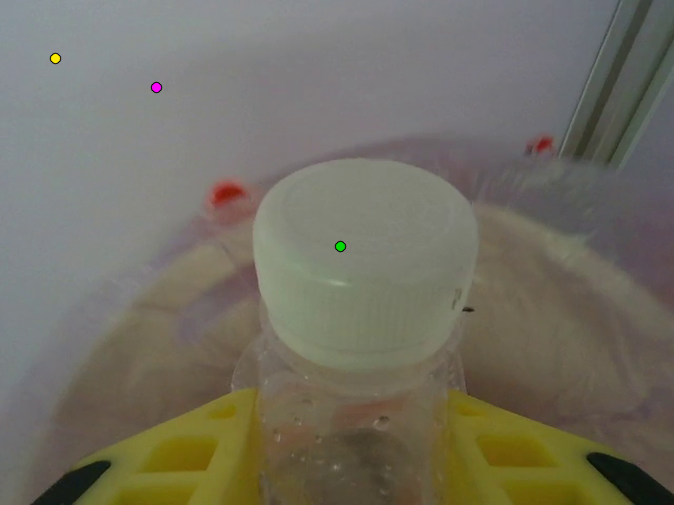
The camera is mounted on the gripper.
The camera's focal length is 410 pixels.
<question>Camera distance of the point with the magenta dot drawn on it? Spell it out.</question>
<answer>Twenty-two centimetres</answer>
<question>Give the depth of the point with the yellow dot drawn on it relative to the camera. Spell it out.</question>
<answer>Twenty centimetres</answer>
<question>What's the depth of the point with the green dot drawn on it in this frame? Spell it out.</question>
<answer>Seven centimetres</answer>
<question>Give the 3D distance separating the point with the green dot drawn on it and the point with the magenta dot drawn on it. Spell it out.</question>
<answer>Twenty centimetres</answer>
